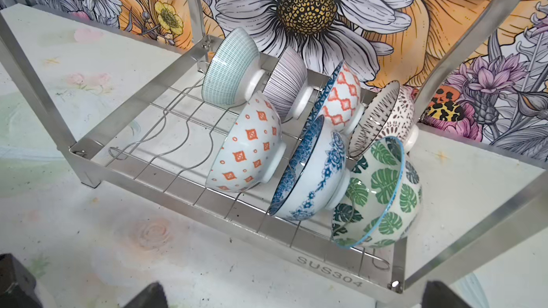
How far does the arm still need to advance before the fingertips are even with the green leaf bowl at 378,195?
0.201 metres.

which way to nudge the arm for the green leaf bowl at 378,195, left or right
I'd say right.

